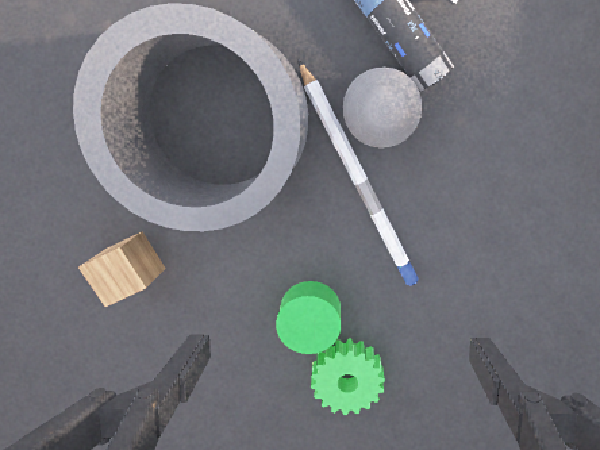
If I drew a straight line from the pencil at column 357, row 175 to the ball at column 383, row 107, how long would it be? 5.1 cm
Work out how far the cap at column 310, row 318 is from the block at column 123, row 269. 10.5 cm
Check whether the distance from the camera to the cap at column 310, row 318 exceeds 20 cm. Yes
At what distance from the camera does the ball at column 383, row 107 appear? 18.5 cm
